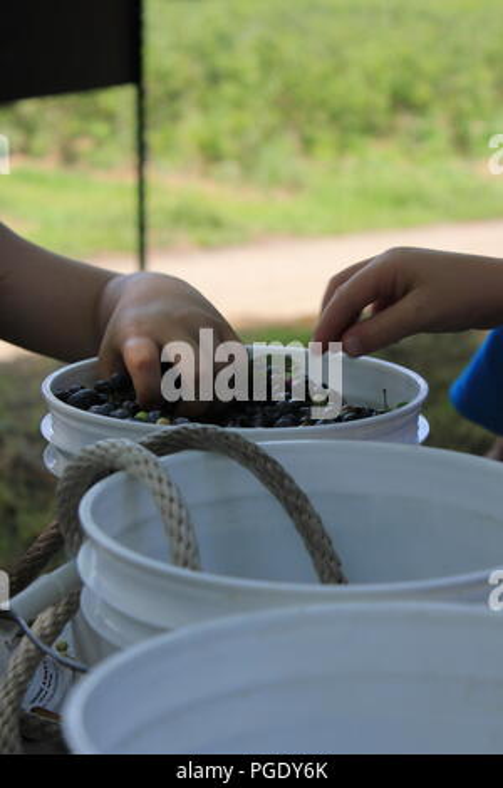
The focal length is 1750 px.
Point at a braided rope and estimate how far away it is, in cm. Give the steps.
Position in the image: (267, 480)
Opposite edges: (188, 426), (344, 579)
Span in the image = sqrt((344 - 188)^2 + (579 - 426)^2) = 219 px
Physical span ≈ 11.4 cm
Distance from the camera = focal length * physical span / span in the image = 1750 * 11.4 / 219 = 91.1 cm
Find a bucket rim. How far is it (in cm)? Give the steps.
Position in the image: (242, 430)
Opposite edges: (47, 403), (426, 396)
Span in the image = sqrt((426 - 47)^2 + (403 - 396)^2) = 379 px
Physical span ≈ 23.3 cm
Distance from the camera = focal length * physical span / span in the image = 1750 * 23.3 / 379 = 107.6 cm
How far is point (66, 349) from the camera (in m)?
1.361
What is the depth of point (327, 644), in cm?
75.2
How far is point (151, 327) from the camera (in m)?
1.132
